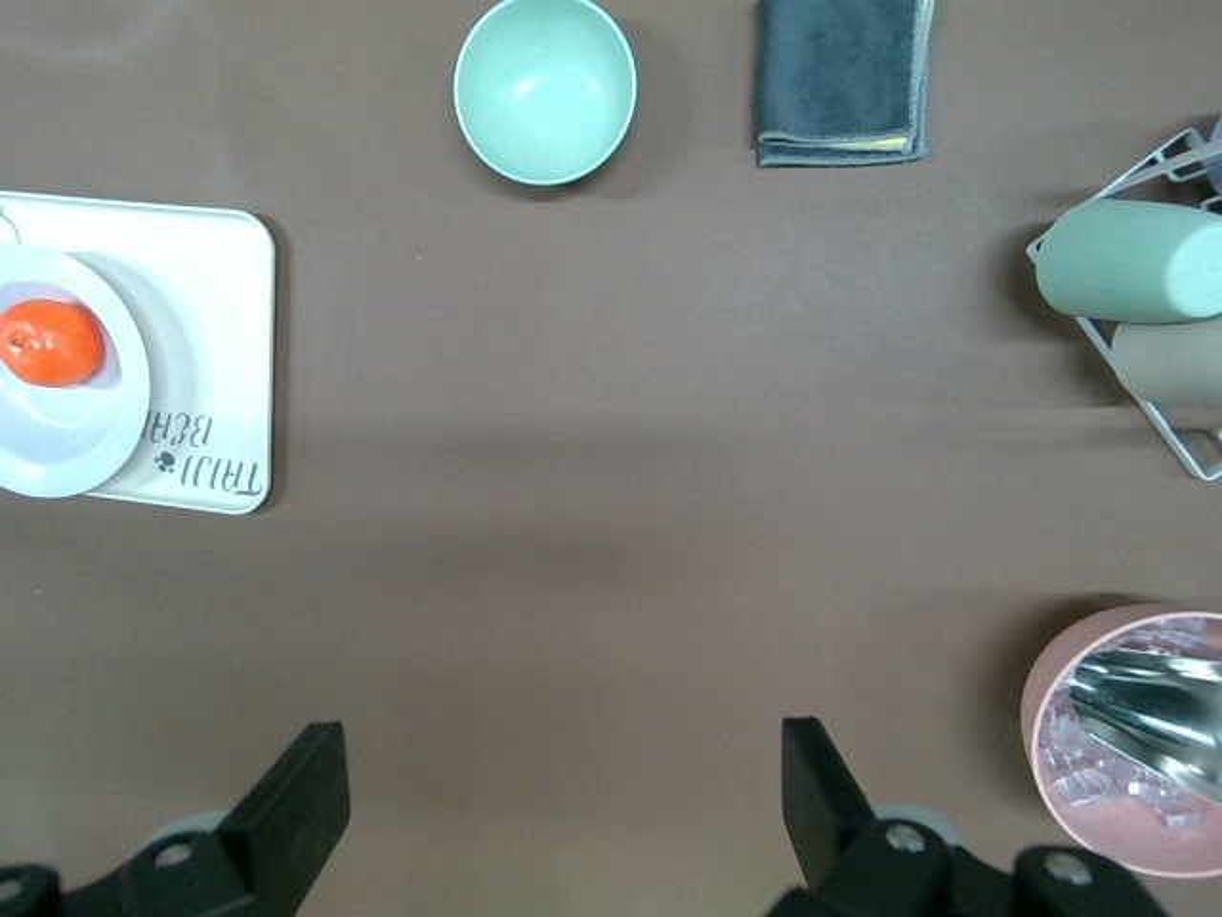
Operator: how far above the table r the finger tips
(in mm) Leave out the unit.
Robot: 459
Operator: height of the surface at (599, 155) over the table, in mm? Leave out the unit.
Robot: 23
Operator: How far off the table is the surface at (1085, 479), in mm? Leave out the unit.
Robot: 0
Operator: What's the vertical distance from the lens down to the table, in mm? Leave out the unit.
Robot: 609
